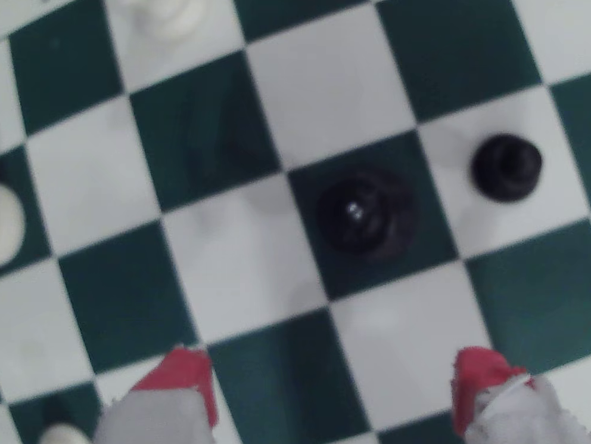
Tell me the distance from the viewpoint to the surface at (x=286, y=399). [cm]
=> 20.0
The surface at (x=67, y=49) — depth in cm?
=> 21.3
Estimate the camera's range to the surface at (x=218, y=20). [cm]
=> 20.5
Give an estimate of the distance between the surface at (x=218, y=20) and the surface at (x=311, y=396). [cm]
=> 11.0
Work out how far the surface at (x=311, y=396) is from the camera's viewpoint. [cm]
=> 19.9
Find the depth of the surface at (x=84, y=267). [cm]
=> 21.0
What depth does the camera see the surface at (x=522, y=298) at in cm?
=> 19.1
